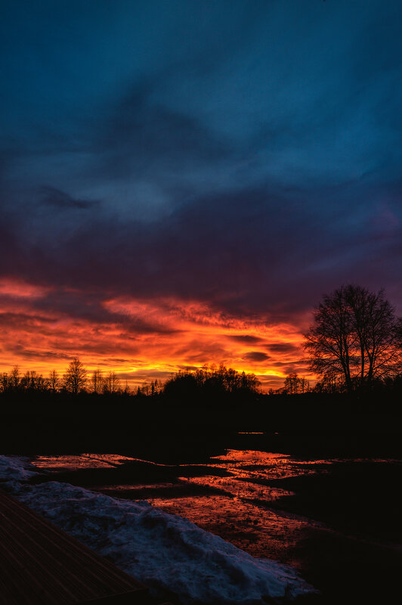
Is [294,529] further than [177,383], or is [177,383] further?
[177,383]

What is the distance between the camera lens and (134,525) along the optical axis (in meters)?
4.85

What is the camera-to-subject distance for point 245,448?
1664 centimetres

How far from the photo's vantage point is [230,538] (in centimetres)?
496

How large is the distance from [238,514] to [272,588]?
293 centimetres

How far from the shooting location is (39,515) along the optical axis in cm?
453

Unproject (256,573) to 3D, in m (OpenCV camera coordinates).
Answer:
(0.53, 2.59, 3.53)

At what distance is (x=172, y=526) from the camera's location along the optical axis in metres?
4.60

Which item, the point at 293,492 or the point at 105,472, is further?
the point at 105,472

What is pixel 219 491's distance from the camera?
785 centimetres

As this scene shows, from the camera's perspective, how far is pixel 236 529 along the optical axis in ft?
17.6

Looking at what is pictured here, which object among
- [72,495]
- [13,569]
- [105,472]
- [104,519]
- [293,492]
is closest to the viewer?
[13,569]

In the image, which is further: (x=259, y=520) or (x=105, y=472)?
(x=105, y=472)

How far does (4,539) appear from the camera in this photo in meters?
3.63

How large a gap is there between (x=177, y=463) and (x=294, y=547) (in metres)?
7.59

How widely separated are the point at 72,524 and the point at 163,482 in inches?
155

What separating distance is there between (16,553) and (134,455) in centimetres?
1077

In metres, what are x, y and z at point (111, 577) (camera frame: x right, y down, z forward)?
(-0.71, 2.18, 2.93)

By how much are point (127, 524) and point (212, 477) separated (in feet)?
16.5

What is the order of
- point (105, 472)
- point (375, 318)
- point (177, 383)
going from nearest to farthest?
point (105, 472), point (375, 318), point (177, 383)

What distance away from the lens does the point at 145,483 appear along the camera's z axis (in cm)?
852

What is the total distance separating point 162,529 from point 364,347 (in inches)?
1174

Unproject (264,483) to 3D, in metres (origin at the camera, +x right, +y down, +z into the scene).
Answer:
(1.50, 4.31, 8.80)
